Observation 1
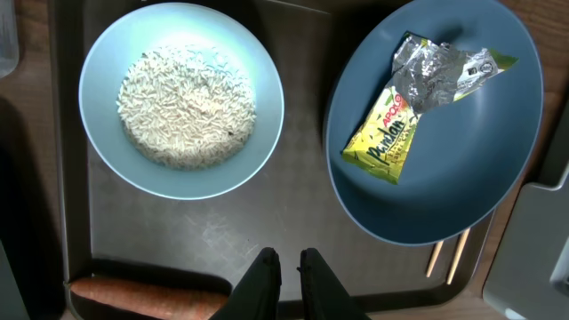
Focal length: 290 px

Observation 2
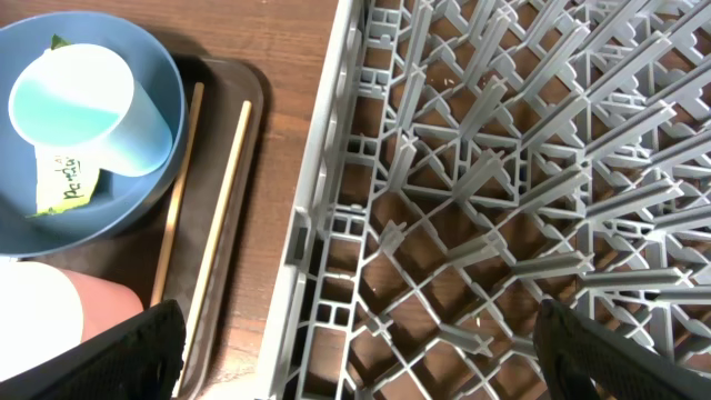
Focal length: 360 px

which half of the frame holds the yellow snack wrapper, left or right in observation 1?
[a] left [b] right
[b]
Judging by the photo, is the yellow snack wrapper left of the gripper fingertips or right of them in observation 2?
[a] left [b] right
[a]
